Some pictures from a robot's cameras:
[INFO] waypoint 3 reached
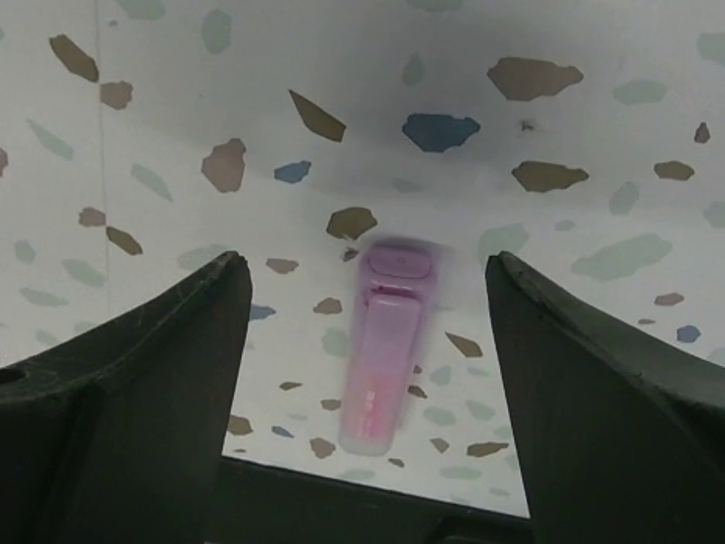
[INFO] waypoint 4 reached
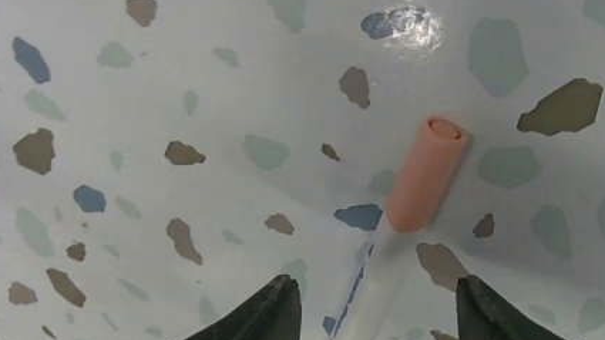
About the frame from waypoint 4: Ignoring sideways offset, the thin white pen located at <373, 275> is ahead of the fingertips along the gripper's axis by 0.018 m.
